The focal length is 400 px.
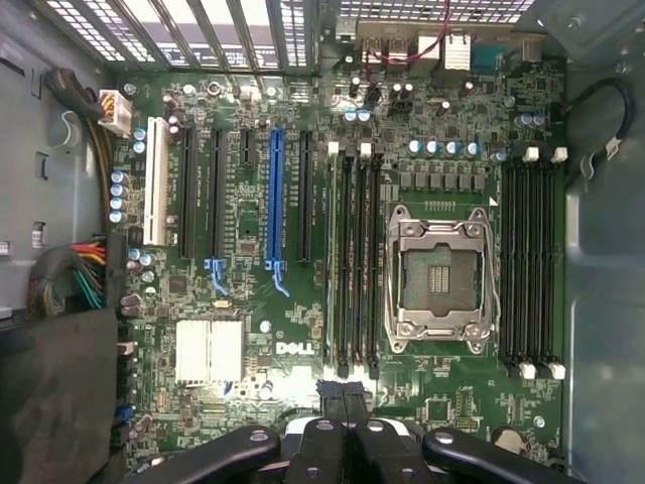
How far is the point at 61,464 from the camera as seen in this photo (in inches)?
7.99

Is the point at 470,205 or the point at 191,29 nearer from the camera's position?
the point at 191,29

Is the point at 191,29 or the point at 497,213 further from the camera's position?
the point at 497,213

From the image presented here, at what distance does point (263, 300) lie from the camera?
282 millimetres

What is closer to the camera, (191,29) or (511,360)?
(191,29)

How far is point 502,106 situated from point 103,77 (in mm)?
288

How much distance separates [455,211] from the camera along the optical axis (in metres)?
0.286

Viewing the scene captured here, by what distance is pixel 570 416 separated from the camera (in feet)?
0.908

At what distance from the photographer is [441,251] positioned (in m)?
0.282

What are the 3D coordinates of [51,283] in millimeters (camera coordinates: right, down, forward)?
(-145, 20, 211)

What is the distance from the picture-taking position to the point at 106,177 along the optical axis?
0.277 meters

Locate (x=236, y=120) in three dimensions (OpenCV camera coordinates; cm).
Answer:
(-6.1, -9.1, 28.5)

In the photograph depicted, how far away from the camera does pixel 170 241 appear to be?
0.281m

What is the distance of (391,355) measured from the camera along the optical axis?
28.3 cm

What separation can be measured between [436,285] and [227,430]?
180 mm

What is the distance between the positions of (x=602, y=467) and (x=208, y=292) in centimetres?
28.1

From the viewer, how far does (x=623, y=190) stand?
9.39 inches

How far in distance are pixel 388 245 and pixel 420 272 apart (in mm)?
30

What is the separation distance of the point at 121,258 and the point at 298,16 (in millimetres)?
192

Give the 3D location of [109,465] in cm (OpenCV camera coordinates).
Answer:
(-14.0, 14.4, 25.8)

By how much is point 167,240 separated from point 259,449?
0.222m
